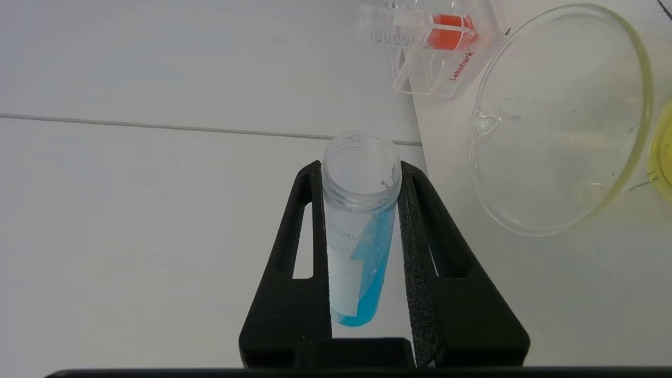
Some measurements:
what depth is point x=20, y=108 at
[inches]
About 16.0 in
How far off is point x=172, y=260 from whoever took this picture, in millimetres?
About 358 mm
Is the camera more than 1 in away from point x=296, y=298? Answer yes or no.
Yes
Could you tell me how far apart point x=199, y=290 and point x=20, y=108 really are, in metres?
About 0.318 m
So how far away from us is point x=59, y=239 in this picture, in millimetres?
About 355 mm
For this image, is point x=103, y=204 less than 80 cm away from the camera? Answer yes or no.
Yes
